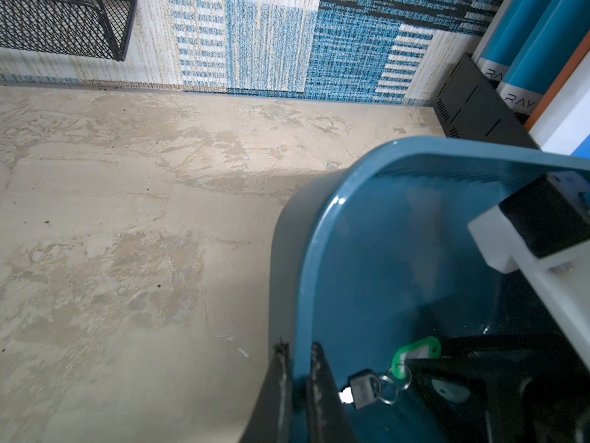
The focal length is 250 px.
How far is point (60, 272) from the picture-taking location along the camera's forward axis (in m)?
0.199

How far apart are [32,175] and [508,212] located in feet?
1.243

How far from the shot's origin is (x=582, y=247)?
96 mm

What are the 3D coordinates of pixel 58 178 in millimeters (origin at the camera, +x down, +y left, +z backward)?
(-39, 228, -244)

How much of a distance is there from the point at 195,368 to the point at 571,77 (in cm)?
42.6

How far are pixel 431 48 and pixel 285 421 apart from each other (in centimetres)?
53.8

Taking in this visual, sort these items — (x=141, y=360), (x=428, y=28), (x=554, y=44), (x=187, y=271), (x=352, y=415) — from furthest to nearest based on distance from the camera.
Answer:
(x=428, y=28)
(x=554, y=44)
(x=187, y=271)
(x=141, y=360)
(x=352, y=415)

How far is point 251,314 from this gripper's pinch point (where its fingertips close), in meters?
0.114

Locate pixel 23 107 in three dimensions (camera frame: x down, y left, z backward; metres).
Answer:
(-0.123, 0.312, -0.289)

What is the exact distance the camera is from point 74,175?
0.815 ft

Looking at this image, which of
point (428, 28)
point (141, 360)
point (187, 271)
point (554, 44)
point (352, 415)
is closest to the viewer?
point (352, 415)

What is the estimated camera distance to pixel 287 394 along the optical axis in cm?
7.1

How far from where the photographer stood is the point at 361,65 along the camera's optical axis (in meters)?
0.408

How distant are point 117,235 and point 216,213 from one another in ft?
0.275

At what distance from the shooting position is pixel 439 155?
8.8 centimetres

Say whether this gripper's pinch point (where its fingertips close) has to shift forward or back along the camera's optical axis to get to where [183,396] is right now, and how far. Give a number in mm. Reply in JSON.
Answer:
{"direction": "forward", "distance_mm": 72}

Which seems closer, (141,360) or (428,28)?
(141,360)

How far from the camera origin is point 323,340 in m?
0.142

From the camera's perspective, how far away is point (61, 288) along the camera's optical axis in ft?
0.632

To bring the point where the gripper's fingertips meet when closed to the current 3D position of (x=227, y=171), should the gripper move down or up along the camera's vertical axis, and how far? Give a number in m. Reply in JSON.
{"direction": "up", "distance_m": 0.101}

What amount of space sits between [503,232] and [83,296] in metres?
0.277

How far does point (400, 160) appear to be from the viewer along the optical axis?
8.2 cm

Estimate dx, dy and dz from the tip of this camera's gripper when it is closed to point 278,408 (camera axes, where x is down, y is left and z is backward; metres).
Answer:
(-0.003, 0.007, 0.031)

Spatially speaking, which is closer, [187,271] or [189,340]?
[189,340]

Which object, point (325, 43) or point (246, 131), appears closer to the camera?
point (246, 131)

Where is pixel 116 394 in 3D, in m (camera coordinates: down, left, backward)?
(0.103, 0.114, -0.164)

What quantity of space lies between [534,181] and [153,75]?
42.7 cm
